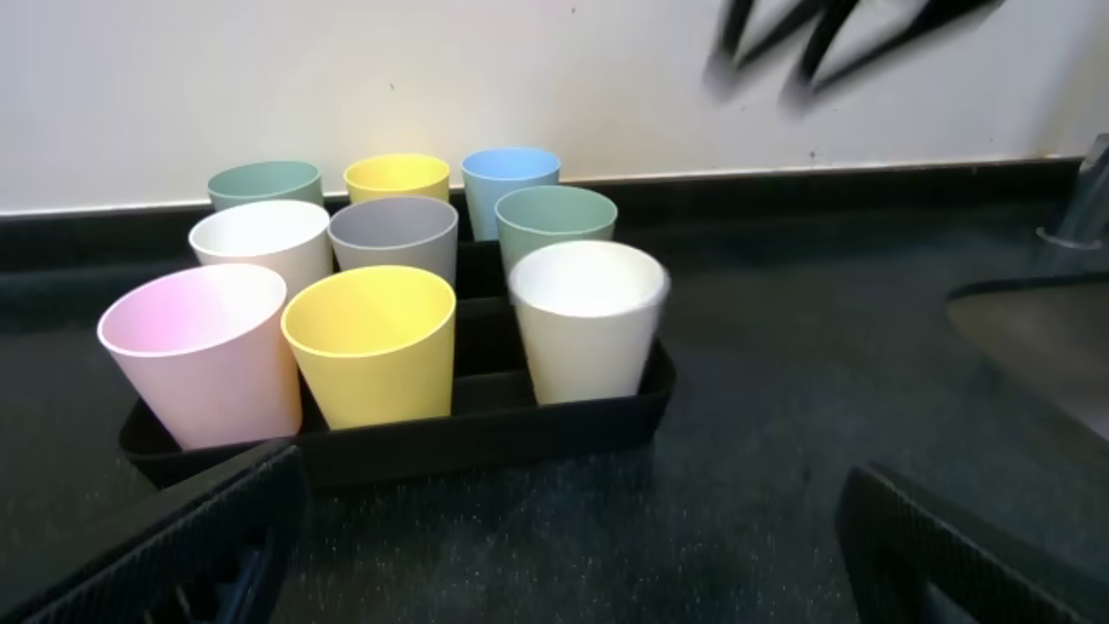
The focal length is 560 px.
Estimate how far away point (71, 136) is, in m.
0.43
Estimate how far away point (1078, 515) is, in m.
0.27
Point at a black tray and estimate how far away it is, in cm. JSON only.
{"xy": [498, 432], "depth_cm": 27.3}
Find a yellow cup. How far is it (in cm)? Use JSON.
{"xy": [368, 323], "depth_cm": 29.3}
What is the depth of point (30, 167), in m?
0.44
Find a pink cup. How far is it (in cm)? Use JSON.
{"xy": [210, 387], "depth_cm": 23.8}
